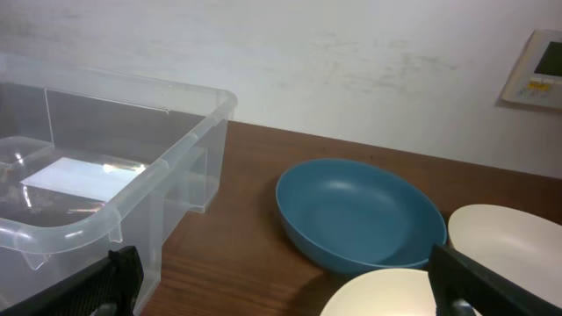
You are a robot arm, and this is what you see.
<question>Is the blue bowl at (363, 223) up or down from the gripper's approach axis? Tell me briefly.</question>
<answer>It's down in the gripper's frame.</answer>
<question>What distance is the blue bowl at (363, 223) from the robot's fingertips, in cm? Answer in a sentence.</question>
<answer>The gap from the gripper tips to the blue bowl at (363, 223) is around 30.9 cm.</answer>
